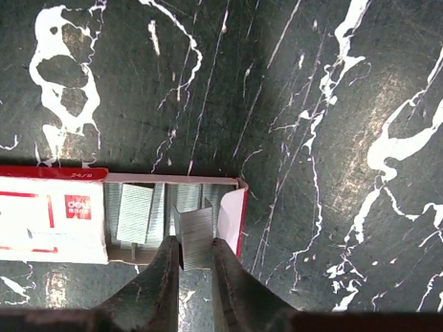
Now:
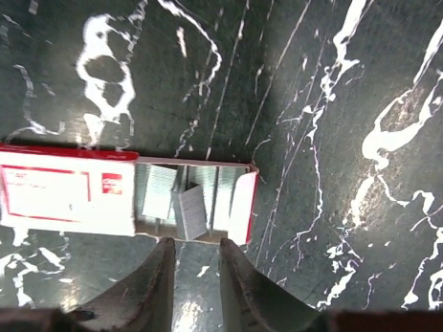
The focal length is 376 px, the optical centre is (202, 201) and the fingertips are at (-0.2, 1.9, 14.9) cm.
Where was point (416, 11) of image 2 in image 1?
out of view
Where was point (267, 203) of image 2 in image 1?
[260, 221]
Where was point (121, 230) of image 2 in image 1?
[92, 257]
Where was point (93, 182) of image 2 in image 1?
[55, 205]
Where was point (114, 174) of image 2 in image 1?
[80, 196]
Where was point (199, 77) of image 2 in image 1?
[176, 79]
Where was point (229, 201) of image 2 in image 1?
[215, 221]
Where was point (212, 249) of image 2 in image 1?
[198, 273]
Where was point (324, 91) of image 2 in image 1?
[324, 93]
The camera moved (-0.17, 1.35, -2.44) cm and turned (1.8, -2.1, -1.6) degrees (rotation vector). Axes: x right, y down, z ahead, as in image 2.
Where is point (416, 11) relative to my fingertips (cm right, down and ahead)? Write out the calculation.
Match in image 1: out of view, so can't triangulate
Estimated depth ≈ 14.6 cm
Right of the camera ≈ 8.4 cm
Down from the camera ≈ -7.5 cm
From the fingertips = (right, down, depth) − fingertips = (8.4, -7.5, 14.6) − (-0.2, 1.9, 14.9) = (8.6, -9.4, -0.3) cm
Between the fingers? no
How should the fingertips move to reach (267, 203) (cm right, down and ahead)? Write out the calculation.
Match in image 1: (260, 221)
Lens distortion: small
Without the rotation = (260, 221) rotated by (-1.8, 2.1, 1.6) degrees = (274, 235)
Parallax in y = 235 − 203 = 32 px
Pixels from centre = 235 − 201 = 34 px
Depth = (focal length × move down − pixels from centre × move ahead) / parallax = (376 × 1.35 − 34 × (-2.44)) / 32 = (507.6 − (-82.96)) / 32 = 590.56 / 32 = 18.5 cm
Right of the camera = (x − centre x) × depth / focal length = (267 − 202) × 18.5 / 376 = 3.2 cm
Down from the camera = (y − centre y) × depth / focal length = (203 − 201) × 18.5 / 376 = 0.1 cm
From the fingertips = (right, down, depth) − fingertips = (3.2, 0.1, 18.5) − (-0.2, 1.9, 14.9) = (3.4, -1.8, 3.6) cm
Between the fingers? no
